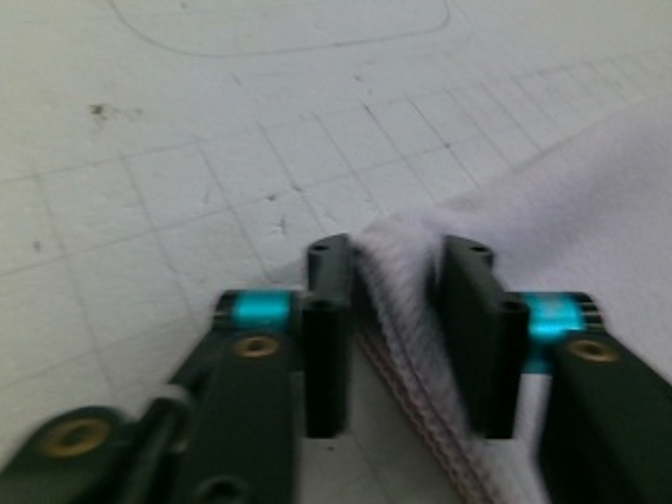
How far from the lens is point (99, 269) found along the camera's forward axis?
0.10 meters

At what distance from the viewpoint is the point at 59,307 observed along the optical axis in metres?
0.10

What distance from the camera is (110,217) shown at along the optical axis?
11.0 centimetres

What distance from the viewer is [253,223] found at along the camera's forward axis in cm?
11.9

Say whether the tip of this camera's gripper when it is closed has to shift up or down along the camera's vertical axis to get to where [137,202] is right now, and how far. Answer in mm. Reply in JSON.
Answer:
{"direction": "up", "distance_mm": 20}

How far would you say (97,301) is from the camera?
9.9 centimetres

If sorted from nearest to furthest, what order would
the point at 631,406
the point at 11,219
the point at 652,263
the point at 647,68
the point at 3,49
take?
the point at 631,406 → the point at 11,219 → the point at 3,49 → the point at 652,263 → the point at 647,68

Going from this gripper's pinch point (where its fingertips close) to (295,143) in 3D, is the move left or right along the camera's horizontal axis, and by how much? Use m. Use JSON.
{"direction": "left", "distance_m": 0.026}

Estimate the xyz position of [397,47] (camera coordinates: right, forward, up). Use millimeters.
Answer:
(25, 180, 82)

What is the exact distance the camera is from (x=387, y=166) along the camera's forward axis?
14.3 cm

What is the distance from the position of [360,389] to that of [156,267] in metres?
0.05

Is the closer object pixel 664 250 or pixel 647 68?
pixel 664 250

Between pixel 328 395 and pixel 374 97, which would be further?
pixel 374 97

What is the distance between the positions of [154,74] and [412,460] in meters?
0.13

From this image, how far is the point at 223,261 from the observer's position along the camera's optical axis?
11.2 centimetres

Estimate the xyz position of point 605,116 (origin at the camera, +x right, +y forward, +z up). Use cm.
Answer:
(11.9, 19.6, 6.0)

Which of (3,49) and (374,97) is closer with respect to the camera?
(3,49)

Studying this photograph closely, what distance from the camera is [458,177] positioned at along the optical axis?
148 millimetres

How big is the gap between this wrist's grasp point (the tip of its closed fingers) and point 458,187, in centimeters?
4.9

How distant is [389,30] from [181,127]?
0.335 ft

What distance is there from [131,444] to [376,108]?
131 mm

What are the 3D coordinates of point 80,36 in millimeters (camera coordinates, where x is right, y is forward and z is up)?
(-77, 138, 65)

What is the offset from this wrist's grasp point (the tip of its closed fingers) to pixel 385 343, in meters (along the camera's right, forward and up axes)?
(-0.003, -0.019, -0.011)

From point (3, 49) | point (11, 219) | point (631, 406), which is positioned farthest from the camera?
point (3, 49)

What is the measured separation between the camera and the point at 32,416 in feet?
0.28

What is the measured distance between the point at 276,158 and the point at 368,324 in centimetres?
6.2
